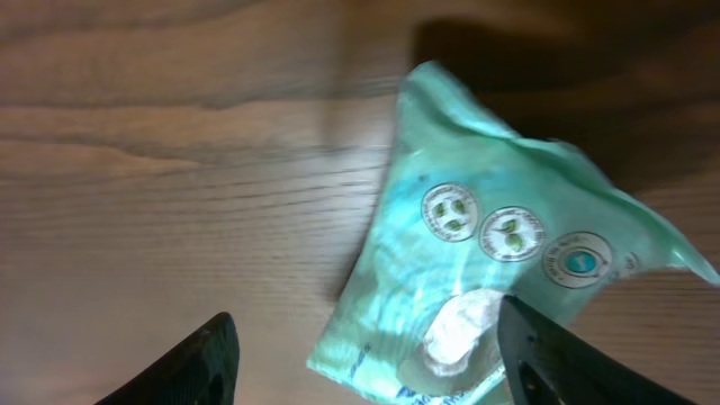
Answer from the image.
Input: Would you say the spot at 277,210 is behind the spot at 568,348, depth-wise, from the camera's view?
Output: yes
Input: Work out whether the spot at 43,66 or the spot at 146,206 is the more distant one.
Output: The spot at 146,206.
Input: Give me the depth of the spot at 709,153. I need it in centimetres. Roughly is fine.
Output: I'd say 10 cm.
